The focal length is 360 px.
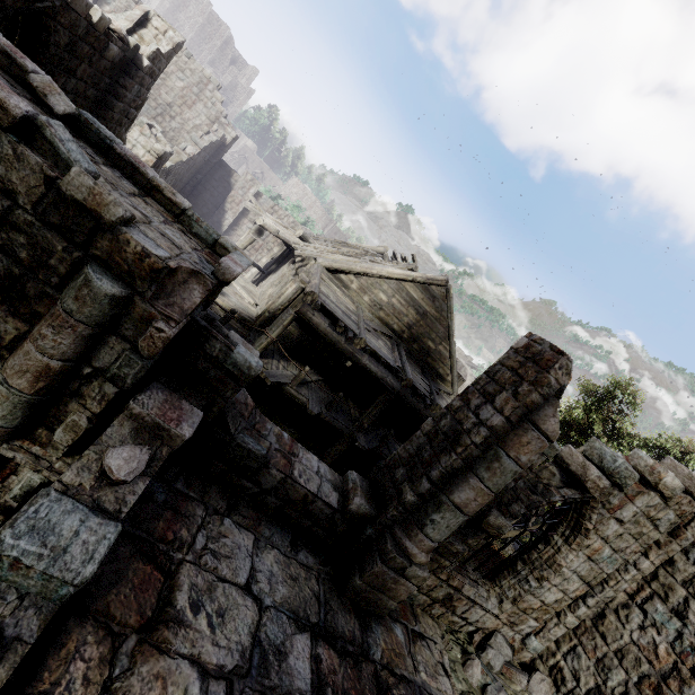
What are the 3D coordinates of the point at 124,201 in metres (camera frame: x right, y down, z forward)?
(-2.56, -1.69, 4.18)

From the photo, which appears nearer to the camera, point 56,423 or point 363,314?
point 56,423

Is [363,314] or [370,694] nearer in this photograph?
[370,694]

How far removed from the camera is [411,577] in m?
6.14

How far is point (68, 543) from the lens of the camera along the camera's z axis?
306 centimetres

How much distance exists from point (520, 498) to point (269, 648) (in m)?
5.19

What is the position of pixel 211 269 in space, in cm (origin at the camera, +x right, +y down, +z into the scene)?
(-176, -102, 472)

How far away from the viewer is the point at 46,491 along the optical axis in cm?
324

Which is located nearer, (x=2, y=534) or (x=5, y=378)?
(x=2, y=534)

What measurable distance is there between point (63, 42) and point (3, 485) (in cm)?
924

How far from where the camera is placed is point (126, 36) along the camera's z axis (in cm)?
960

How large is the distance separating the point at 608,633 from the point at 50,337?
435 inches

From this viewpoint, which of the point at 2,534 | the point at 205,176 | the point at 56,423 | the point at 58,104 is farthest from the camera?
the point at 205,176

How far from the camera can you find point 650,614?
7209 millimetres

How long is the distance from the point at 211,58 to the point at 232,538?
93.5 m

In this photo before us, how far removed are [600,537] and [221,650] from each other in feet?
24.5

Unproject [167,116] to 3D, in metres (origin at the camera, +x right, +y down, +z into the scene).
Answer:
(-11.64, -14.98, 23.46)

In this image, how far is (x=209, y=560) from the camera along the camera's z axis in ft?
15.8

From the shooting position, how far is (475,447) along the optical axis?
235 inches

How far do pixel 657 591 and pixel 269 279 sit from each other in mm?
16316

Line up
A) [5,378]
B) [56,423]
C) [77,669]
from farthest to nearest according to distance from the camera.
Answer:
[56,423], [5,378], [77,669]

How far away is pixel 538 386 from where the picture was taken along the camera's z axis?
5.72 meters

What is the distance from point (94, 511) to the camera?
3.40m
